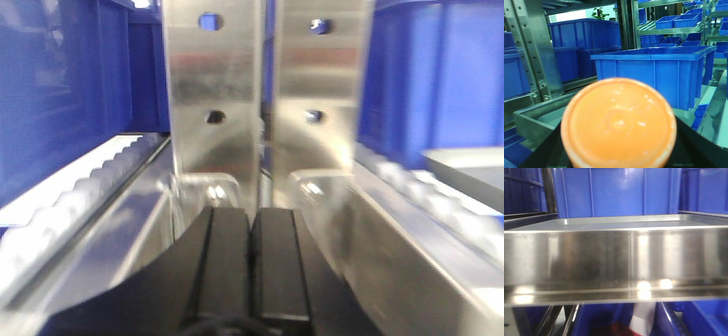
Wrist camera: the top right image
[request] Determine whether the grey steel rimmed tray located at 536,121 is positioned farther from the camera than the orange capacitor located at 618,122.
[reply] yes
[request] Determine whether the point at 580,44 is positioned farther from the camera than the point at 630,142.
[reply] yes
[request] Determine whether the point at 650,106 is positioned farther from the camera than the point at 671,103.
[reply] no
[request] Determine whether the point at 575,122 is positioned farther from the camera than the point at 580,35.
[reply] no
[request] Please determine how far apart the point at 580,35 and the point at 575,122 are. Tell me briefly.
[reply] Around 997 mm.
